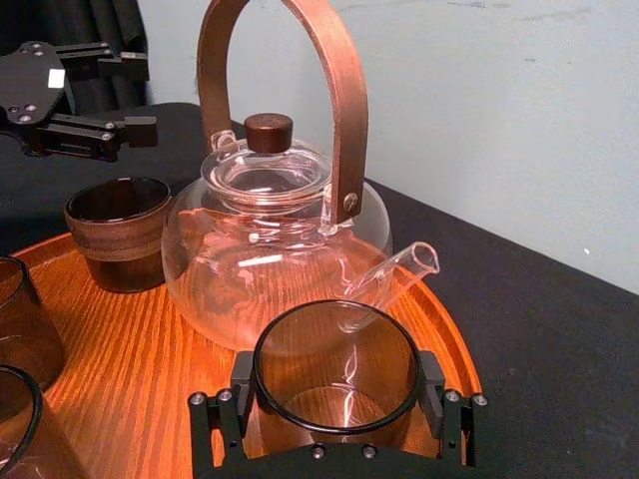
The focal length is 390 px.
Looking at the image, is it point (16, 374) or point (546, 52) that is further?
point (546, 52)

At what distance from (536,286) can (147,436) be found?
280mm

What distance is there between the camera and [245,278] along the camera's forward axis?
20.8 cm

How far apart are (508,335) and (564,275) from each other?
0.096 metres

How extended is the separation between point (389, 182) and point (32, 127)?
0.331 metres

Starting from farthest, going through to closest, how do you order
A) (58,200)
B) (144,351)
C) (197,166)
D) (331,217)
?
(197,166)
(58,200)
(144,351)
(331,217)

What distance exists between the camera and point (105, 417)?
0.657ft

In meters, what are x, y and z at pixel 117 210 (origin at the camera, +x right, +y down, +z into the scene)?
(-0.158, -0.028, 0.303)

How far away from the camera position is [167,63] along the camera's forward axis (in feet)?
2.595

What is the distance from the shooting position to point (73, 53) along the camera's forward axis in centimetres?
28.4

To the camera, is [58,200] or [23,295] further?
[58,200]

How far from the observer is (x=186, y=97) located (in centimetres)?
78.0

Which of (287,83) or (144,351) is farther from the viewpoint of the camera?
(287,83)

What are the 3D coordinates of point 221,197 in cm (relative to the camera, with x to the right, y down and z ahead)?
(-5.5, -2.7, 21.5)

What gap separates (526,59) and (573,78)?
3.8cm

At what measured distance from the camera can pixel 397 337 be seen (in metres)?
0.178

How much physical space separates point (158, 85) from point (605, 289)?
0.901 meters

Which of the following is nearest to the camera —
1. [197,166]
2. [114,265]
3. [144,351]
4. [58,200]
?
[144,351]

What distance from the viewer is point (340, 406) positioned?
19.2 cm

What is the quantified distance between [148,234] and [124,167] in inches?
10.84

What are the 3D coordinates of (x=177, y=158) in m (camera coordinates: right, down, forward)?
(-0.189, -0.115, 0.513)

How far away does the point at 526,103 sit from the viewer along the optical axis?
31.2 centimetres

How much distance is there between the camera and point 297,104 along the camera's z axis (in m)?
0.526
